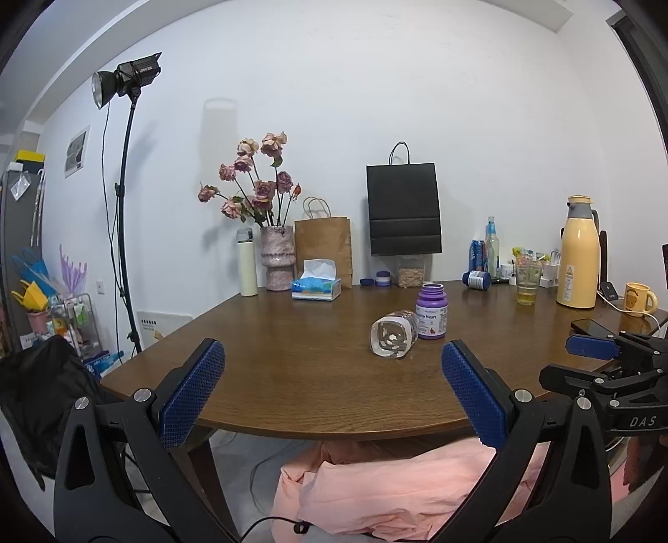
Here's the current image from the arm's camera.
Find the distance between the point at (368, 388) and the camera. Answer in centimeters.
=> The depth is 31.0 centimeters.
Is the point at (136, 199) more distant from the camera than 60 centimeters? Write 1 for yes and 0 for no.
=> 1
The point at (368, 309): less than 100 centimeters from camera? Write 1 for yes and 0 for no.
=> 1
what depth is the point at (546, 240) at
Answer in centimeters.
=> Somewhere near 91.3 centimeters.
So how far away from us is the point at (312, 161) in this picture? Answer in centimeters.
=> About 96.3 centimeters.
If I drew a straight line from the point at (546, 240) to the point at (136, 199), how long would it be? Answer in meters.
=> It's about 2.075 meters.
